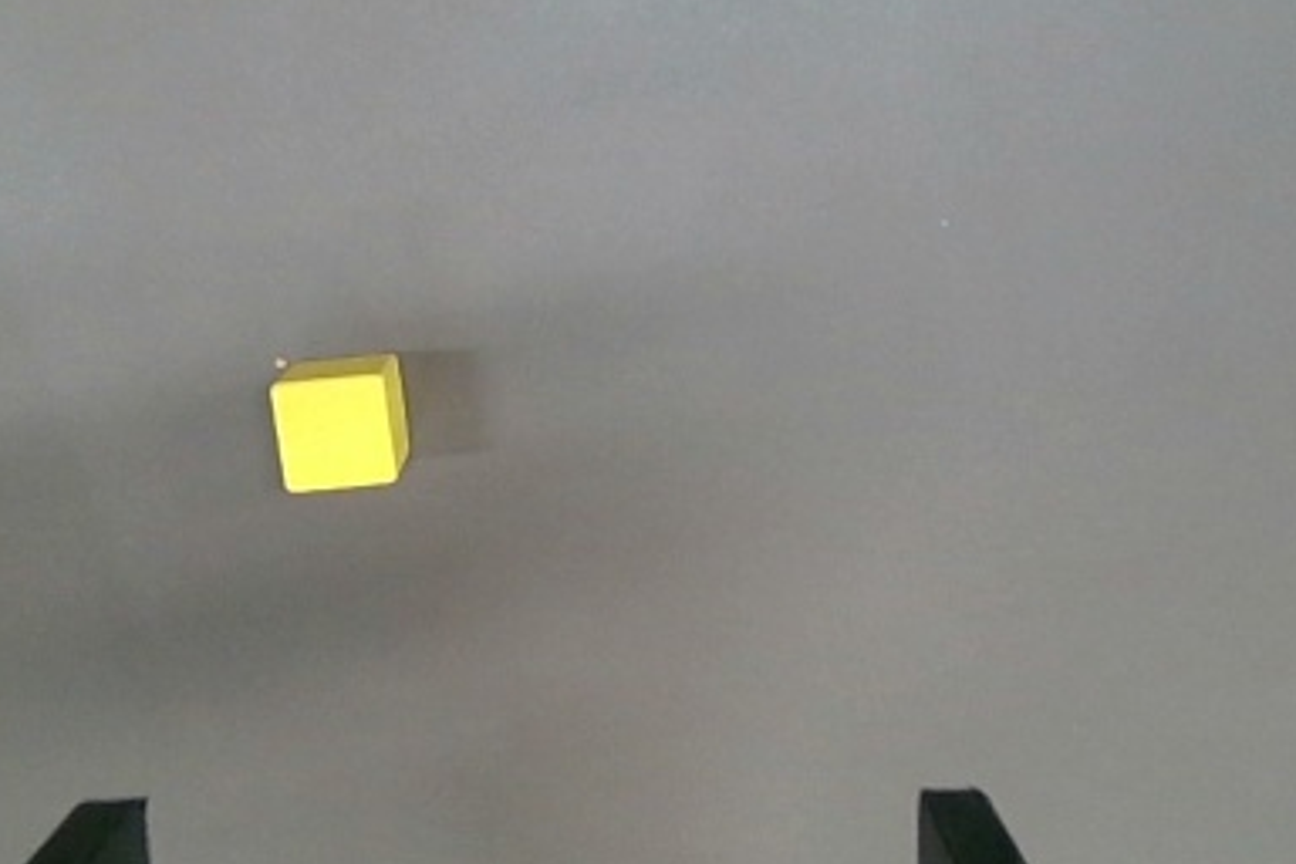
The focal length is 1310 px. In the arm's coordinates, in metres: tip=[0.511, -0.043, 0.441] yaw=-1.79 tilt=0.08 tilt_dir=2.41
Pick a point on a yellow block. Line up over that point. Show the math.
Yellow block: at (339, 406)
Where the gripper would land: (625, 298)
Offset right in the picture ≈ -0.119 m
Offset up in the picture ≈ -0.037 m
Picture right, in the arm's axes = (cos(yaw), sin(yaw)) = (cos(-1.79), sin(-1.79)) = (-0.217, -0.976)
Picture up, in the arm's axes = (-sin(yaw), cos(yaw)) = (0.976, -0.217)
Move = offset right * picture right + offset up * picture up = -0.119 * (-0.217, -0.976) + (-0.037) * (0.976, -0.217) = (-0.010, 0.124) m
Goal = tip + move = (0.511, -0.043) + (-0.010, 0.124) = (0.501, 0.081) m
Length of the move = sqrt((-0.010)^2 + 0.124^2) = 0.124 m
Lined up before the move (within 0.02 m)? 0.124 >= 0.02, so no
